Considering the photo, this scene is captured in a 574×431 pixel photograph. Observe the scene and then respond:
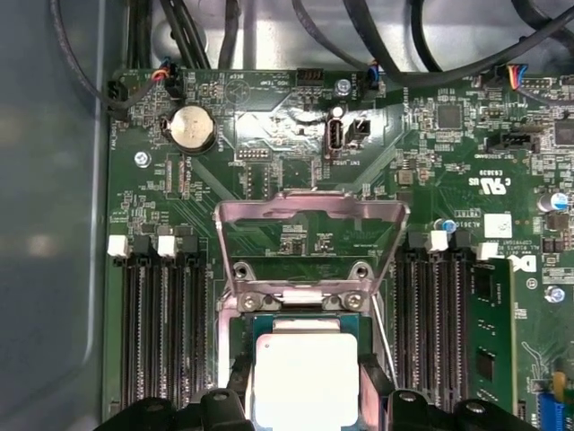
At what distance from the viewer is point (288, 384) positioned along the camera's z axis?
0.142 metres

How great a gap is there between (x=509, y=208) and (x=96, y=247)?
0.632 feet

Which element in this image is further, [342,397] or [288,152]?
[288,152]

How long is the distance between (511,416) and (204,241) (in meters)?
0.128

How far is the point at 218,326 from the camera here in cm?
16.1

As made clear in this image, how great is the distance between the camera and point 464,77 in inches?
6.77

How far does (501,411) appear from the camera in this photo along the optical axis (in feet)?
0.323

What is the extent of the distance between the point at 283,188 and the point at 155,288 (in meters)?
0.074

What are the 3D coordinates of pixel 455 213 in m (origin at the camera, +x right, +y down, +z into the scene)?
(0.081, -0.003, 0.168)

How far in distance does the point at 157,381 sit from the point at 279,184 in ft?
0.343

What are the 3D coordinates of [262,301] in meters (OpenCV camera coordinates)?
(-0.010, 0.036, 0.159)

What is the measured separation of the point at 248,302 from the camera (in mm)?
158

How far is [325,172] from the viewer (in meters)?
0.168

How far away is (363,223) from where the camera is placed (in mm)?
167

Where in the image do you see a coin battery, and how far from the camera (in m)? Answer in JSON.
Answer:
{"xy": [190, 128], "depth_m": 0.162}

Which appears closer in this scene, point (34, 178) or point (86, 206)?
point (34, 178)

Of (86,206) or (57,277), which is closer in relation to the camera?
(57,277)

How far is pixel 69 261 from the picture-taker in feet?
0.456
